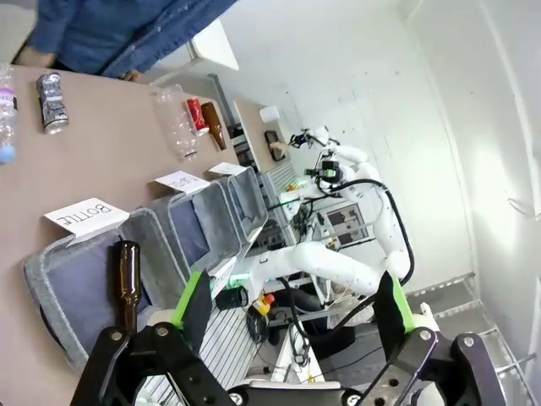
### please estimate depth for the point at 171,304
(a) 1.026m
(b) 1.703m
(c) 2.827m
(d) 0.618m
(d)

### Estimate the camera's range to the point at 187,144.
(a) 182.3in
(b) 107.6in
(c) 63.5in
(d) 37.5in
(d)

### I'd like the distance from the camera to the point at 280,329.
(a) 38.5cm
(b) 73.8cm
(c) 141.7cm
(c)

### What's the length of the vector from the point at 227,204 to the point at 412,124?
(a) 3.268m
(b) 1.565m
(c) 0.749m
(a)

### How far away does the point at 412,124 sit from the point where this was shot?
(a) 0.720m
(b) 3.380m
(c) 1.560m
(b)

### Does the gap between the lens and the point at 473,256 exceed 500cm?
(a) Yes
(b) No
(b)

